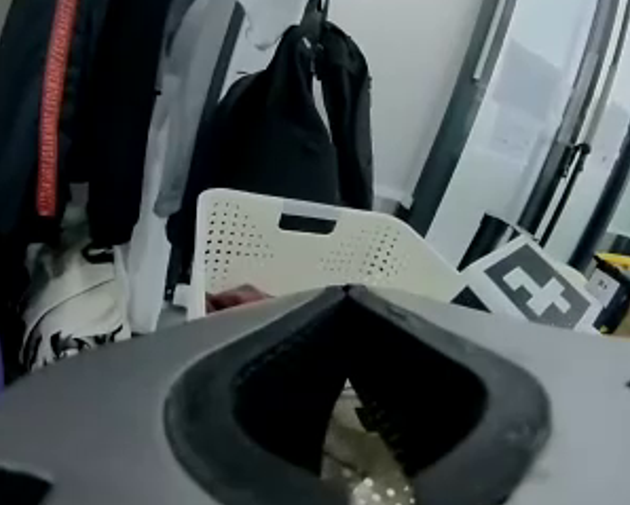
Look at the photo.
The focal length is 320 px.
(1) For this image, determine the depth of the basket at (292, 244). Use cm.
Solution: 37.6 cm.
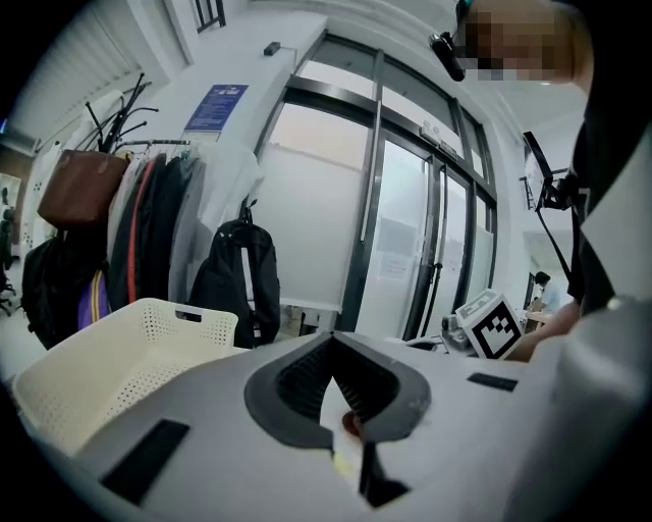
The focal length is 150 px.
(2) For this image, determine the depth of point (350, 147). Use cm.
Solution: 122.0 cm.
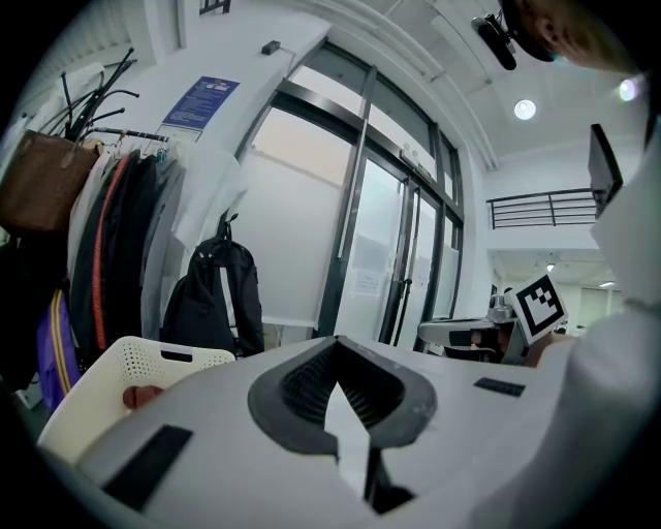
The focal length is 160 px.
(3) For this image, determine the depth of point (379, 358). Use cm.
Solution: 7.5 cm.
